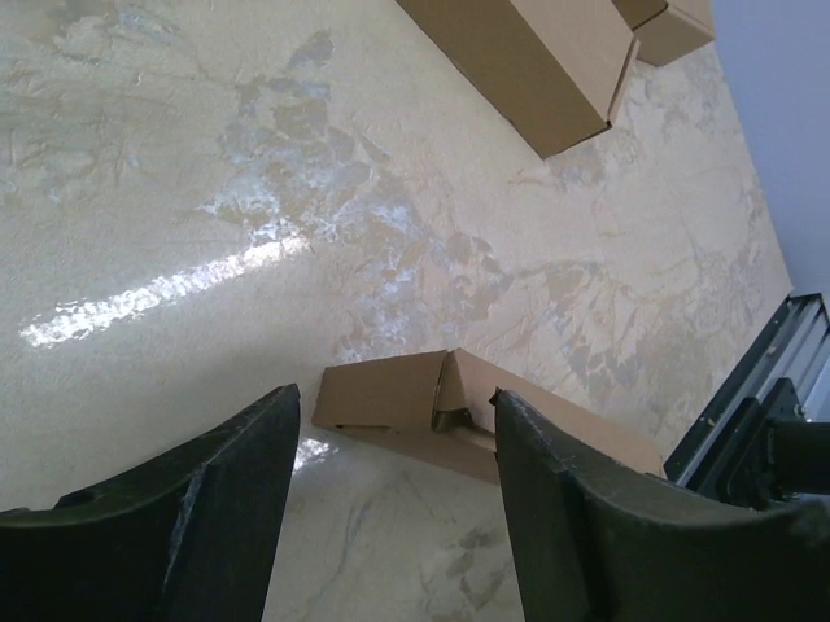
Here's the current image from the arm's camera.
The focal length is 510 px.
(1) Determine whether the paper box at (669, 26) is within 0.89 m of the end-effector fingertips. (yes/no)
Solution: Yes
